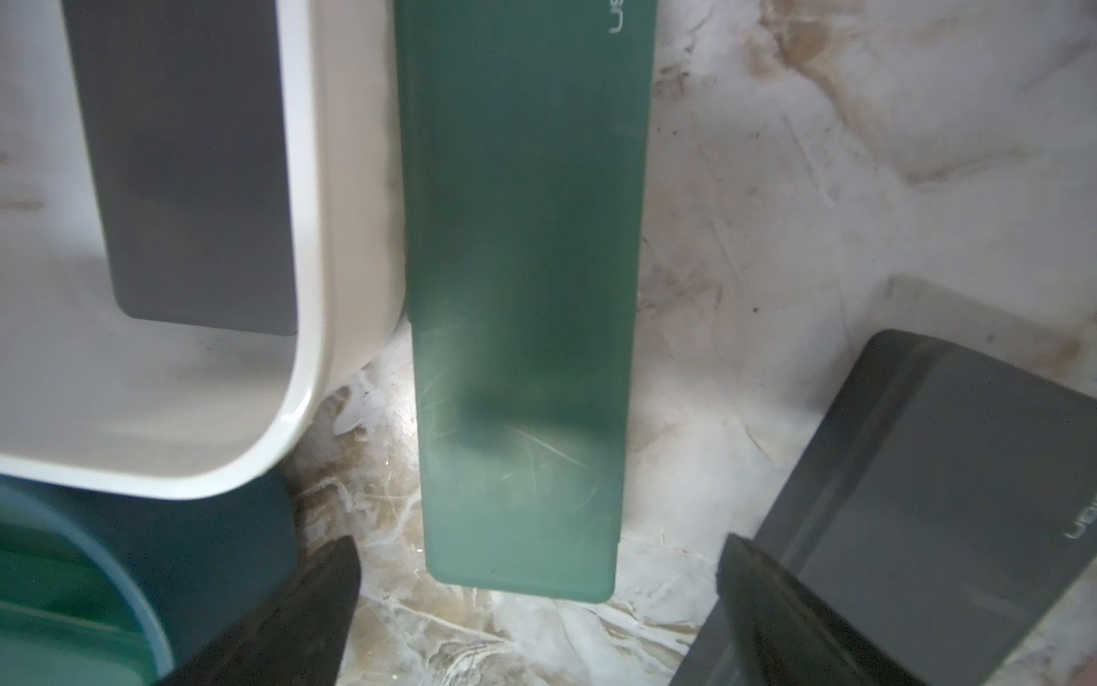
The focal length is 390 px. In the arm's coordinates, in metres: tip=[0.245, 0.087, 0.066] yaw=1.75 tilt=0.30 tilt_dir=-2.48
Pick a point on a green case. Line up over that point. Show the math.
Green case: at (523, 79)
Going straight down, the gripper lands at: (557, 487)
Offset right in the image ≈ -0.009 m
Offset up in the image ≈ 0.110 m
Image right, in the arm's axes = (cos(yaw), sin(yaw)) = (cos(1.75), sin(1.75)) = (-0.178, 0.984)
Image up, in the arm's axes = (-sin(yaw), cos(yaw)) = (-0.984, -0.178)
Move = offset right × image right + offset up × image up = -0.009 × (-0.178, 0.984) + 0.110 × (-0.984, -0.178) = (-0.107, -0.028) m
New position = tip + move = (0.245, 0.087) + (-0.107, -0.028) = (0.138, 0.059) m
Length of the move = √((-0.107)² + (-0.028)²) = 0.111 m
Lined up already (within 0.02 m)? 0.111 ≥ 0.02, so no
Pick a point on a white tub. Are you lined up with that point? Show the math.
White tub: at (143, 408)
Going straight down, the gripper lands at: (557, 487)
Offset right in the image ≈ -0.130 m
Offset up in the image ≈ 0.024 m
Image right, in the arm's axes = (cos(yaw), sin(yaw)) = (cos(1.75), sin(1.75)) = (-0.178, 0.984)
Image up, in the arm's axes = (-sin(yaw), cos(yaw)) = (-0.984, -0.178)
Move = offset right × image right + offset up × image up = -0.130 × (-0.178, 0.984) + 0.024 × (-0.984, -0.178) = (0.000, -0.132) m
New position = tip + move = (0.245, 0.087) + (0.000, -0.132) = (0.245, -0.045) m
Length of the move = √(0.000² + (-0.132)²) = 0.132 m
Lined up (within 0.02 m)? 0.132 ≥ 0.02, so no
